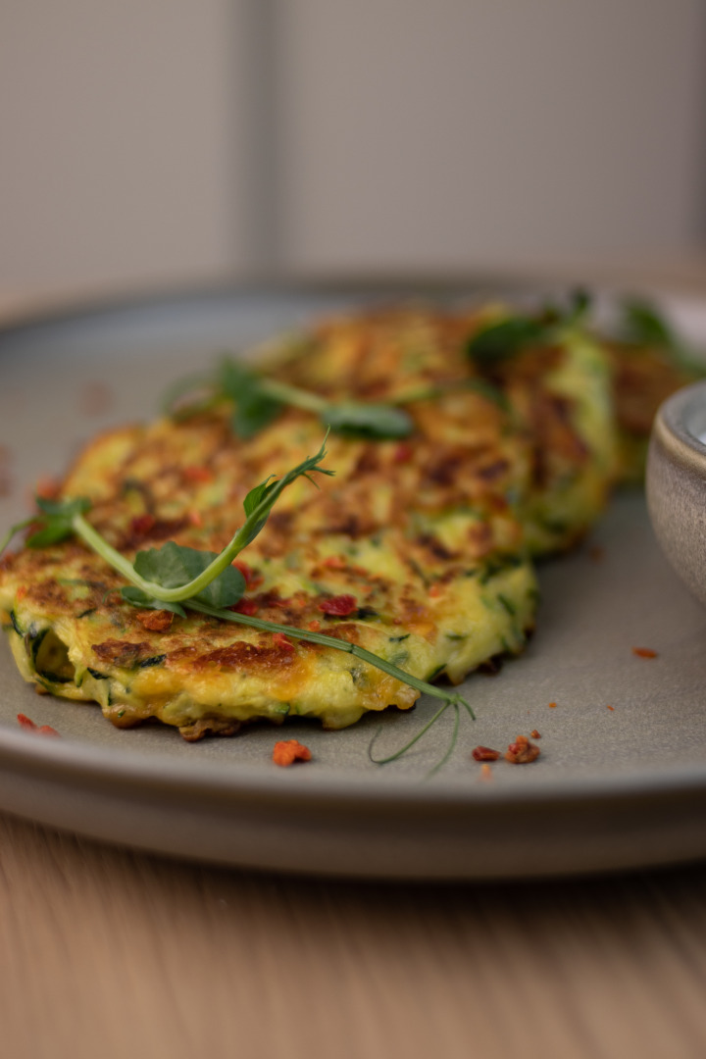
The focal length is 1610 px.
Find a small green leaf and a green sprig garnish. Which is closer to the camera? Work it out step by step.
Small green leaf: pixel (187, 570), depth ≈ 26.0 cm
Green sprig garnish: pixel (278, 395), depth ≈ 33.0 cm
Comparison: 26.0 < 33.0
Closer: small green leaf
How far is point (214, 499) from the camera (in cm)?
30.1
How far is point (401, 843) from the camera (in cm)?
21.9
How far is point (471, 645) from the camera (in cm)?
26.5
